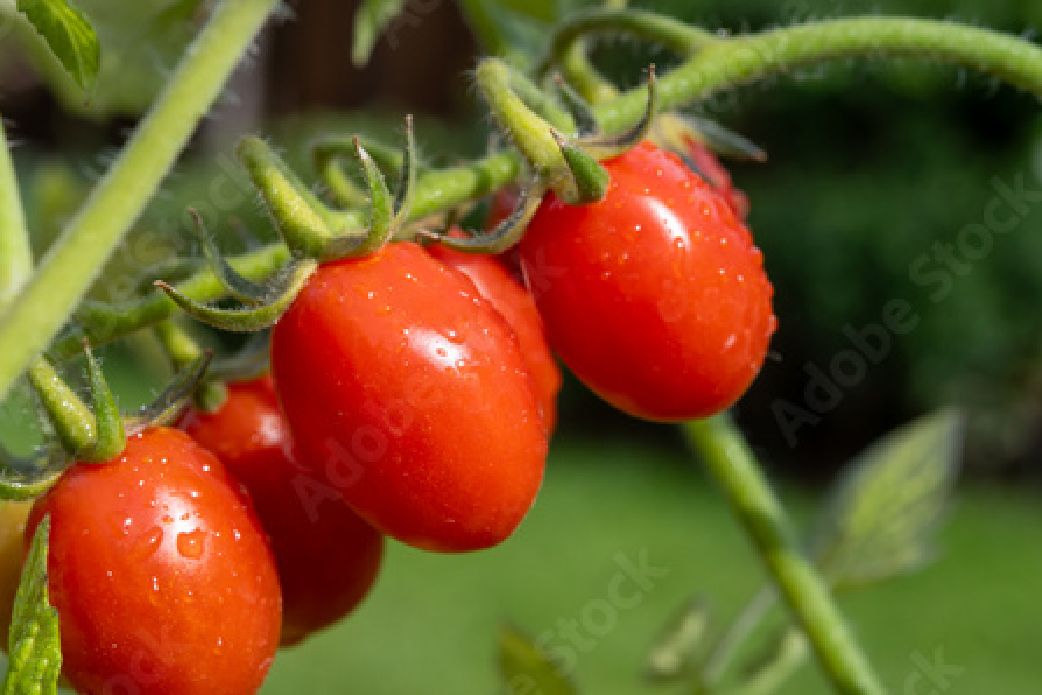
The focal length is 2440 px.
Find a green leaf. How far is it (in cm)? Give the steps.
Position in the image: (891, 504)
Opposite edges: (833, 584), (956, 413)
Size in pixels = sqrt((956 - 833)**2 + (584 - 413)**2) = 211 px
Real size ~ 4.6 cm
Depth = focal length * real size / size in pixels = 2440 * 4.6 / 211 = 53.2 cm
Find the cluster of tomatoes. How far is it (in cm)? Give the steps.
Position in the image: (388, 437)
Opposite edges: (66, 640), (737, 213)
Size in pixels = sqrt((737 - 66)**2 + (640 - 213)**2) = 795 px
Real size ~ 11.6 cm
Depth = focal length * real size / size in pixels = 2440 * 11.6 / 795 = 35.6 cm
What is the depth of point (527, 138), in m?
0.365
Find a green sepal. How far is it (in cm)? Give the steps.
Position in the image: (252, 313)
Opposite edges: (189, 316), (315, 269)
Size in pixels = sqrt((315 - 189)**2 + (316 - 269)**2) = 134 px
Real size ~ 1.9 cm
Depth = focal length * real size / size in pixels = 2440 * 1.9 / 134 = 34.6 cm
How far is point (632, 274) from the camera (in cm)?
36.4
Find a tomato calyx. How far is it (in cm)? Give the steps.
Position in the image: (320, 215)
Opposite edges: (262, 197), (409, 211)
Size in pixels = sqrt((409 - 262)**2 + (211 - 197)**2) = 148 px
Real size ~ 2.2 cm
Depth = focal length * real size / size in pixels = 2440 * 2.2 / 148 = 36.3 cm
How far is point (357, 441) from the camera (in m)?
0.348
